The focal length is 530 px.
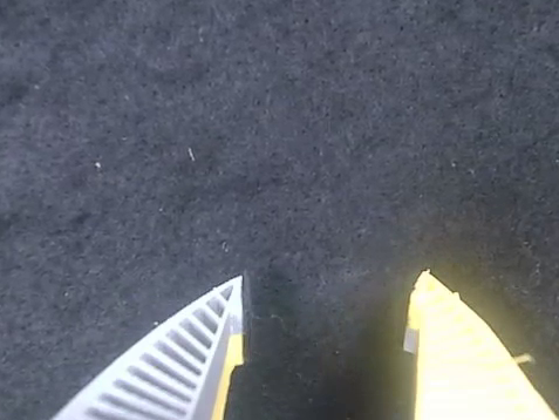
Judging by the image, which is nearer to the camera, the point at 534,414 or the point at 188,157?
the point at 534,414

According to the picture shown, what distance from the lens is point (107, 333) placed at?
0.133 m

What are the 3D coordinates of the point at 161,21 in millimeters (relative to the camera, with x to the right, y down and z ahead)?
(-28, -44, 127)

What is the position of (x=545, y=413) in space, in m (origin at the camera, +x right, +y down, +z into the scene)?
(0.042, 0.032, 0.082)

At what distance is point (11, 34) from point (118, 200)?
0.143 feet

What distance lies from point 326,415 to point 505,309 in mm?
57

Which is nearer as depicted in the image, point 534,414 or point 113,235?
point 534,414

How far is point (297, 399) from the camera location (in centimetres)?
13.9

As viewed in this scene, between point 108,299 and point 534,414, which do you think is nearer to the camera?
point 534,414

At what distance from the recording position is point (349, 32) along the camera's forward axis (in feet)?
0.433

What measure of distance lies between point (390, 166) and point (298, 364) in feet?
0.187

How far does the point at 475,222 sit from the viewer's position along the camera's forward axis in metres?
0.140

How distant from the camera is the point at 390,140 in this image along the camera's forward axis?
5.34 inches

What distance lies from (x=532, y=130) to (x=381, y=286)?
0.058 metres

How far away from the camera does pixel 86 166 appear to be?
0.423 feet

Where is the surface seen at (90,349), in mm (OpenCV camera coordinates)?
(-46, 34, 133)

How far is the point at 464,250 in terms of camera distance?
141 mm

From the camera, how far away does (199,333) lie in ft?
0.346

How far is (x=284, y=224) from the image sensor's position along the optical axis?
13.5cm

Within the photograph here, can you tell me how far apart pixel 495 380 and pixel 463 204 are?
0.196 feet

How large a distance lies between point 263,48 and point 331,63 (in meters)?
0.017
